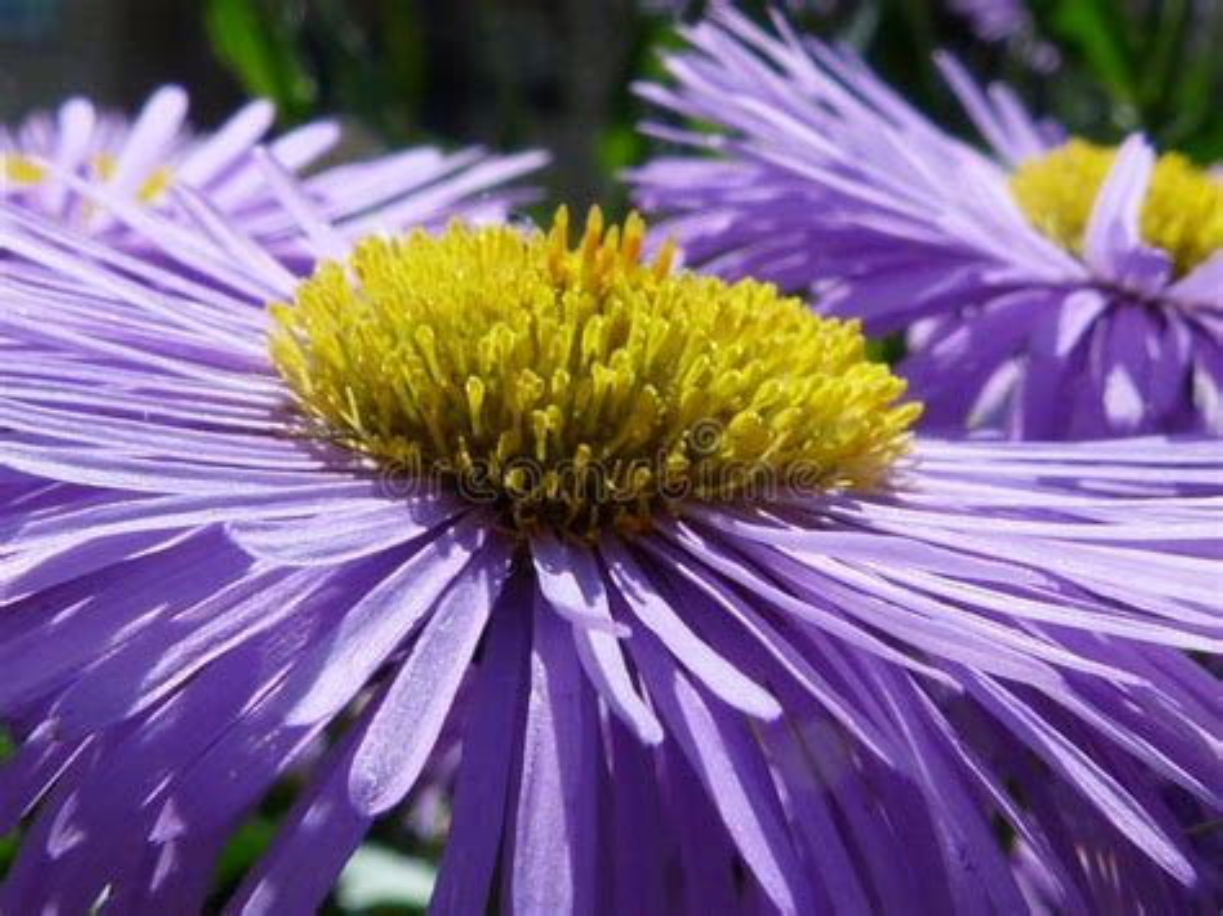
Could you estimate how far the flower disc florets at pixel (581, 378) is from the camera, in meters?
0.08 meters

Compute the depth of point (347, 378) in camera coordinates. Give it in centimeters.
8 centimeters

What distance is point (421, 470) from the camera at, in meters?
0.07 meters

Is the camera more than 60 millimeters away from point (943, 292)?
yes

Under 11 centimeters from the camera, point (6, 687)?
yes

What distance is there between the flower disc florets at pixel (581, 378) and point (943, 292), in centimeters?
2 centimeters

